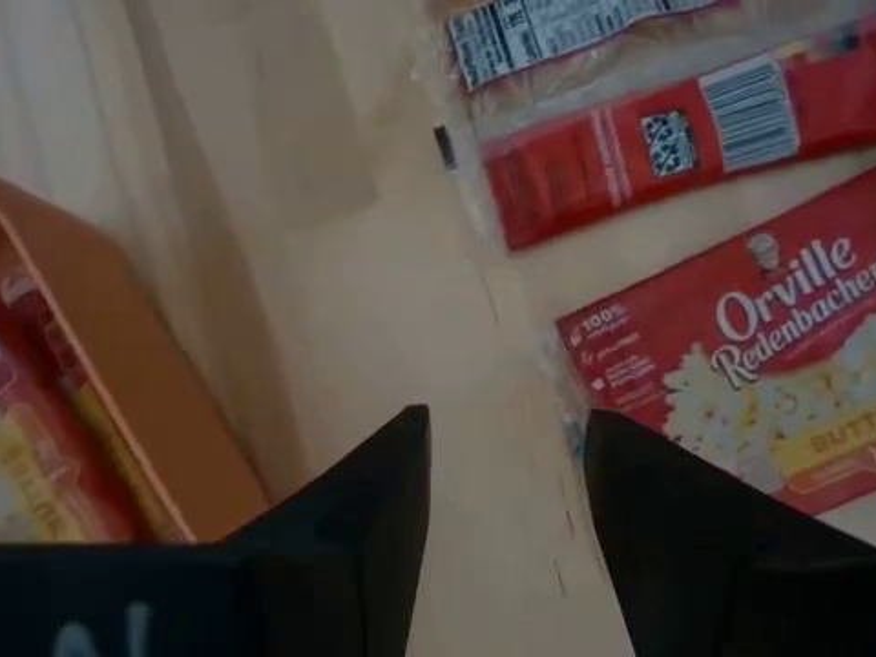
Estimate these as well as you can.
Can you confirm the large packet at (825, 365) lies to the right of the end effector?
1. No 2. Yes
2
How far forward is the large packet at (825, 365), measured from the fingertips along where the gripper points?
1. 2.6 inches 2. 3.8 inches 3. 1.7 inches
2
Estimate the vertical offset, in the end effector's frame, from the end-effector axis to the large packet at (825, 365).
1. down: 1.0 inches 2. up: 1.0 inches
1
